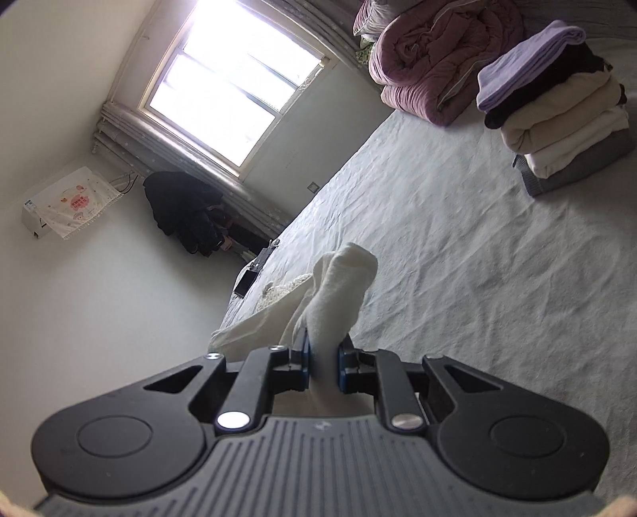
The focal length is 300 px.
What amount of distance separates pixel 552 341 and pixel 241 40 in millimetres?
2879

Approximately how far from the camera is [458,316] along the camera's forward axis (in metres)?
0.360

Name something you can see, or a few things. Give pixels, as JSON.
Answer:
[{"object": "printed cover", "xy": [67, 203]}]

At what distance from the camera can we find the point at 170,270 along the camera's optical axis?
232.3 cm

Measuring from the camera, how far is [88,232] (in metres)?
1.890

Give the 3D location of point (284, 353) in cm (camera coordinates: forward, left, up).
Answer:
(9.8, 1.2, -3.1)

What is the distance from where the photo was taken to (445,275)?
1.401ft

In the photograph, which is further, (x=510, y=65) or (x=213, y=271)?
(x=213, y=271)

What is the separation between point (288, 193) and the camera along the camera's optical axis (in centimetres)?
268.0

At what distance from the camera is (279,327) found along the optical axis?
0.616 feet

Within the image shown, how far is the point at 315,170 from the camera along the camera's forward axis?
2.538 m

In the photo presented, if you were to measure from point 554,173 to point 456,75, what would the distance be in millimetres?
529

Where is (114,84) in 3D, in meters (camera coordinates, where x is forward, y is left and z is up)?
(1.981, 2.042, 1.773)

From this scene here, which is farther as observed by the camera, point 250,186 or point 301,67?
point 250,186

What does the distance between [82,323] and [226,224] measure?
1554 millimetres

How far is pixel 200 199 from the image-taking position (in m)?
2.411

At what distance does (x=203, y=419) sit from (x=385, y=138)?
126.0 centimetres
